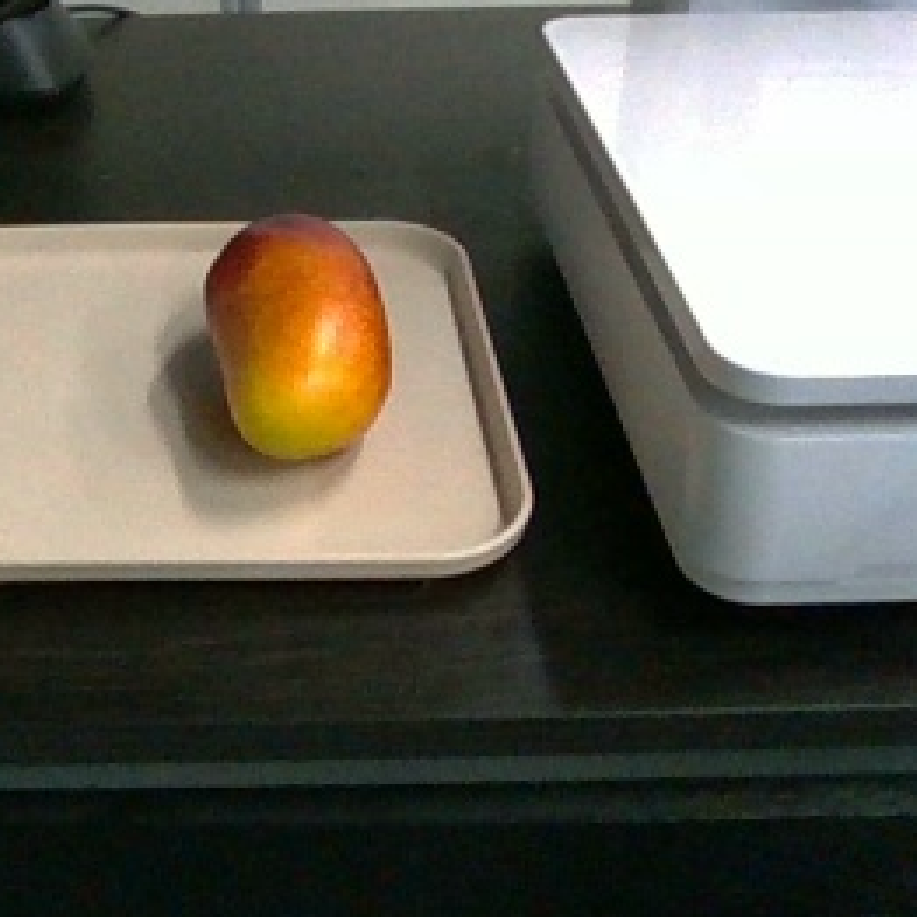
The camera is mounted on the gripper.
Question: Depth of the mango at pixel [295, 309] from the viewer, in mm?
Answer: 456 mm.

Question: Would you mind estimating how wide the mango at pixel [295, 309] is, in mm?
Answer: 56 mm.

